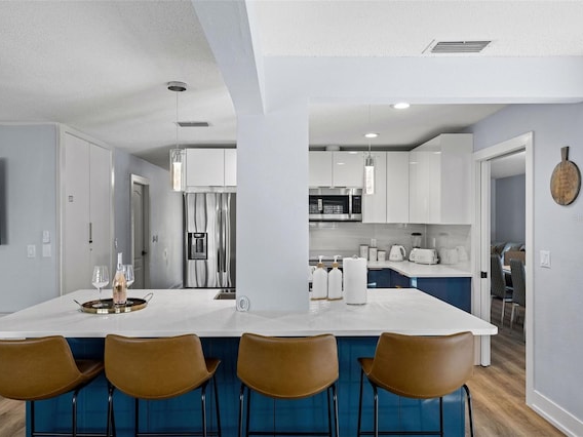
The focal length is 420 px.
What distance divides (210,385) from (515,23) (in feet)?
8.01

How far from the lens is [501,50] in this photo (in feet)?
8.10

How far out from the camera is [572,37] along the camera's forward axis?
2.31 m

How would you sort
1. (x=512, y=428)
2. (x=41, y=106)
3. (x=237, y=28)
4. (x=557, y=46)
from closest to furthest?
1. (x=237, y=28)
2. (x=557, y=46)
3. (x=512, y=428)
4. (x=41, y=106)

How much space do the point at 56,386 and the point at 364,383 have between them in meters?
1.53

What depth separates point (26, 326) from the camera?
2.13m

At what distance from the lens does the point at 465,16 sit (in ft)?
6.68

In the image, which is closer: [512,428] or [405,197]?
[512,428]

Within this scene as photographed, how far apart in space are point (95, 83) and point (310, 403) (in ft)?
8.31

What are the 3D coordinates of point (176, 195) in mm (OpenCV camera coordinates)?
(-2197, -439, 7971)

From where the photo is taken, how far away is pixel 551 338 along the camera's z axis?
300cm

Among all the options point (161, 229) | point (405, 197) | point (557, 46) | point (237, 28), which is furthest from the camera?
point (161, 229)

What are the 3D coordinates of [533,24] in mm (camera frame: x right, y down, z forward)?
(1200, -967, 2130)

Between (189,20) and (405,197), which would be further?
(405,197)

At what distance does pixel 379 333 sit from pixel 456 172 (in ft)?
9.01

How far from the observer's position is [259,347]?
1.85m

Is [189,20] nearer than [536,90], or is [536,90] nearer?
[189,20]

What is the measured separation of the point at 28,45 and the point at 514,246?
8696 mm

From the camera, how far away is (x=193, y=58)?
2.53m

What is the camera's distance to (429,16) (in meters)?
2.03

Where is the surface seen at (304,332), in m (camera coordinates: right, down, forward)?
(0.06, 0.57, 2.09)

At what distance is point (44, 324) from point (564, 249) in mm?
3204

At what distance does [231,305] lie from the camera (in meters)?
2.68
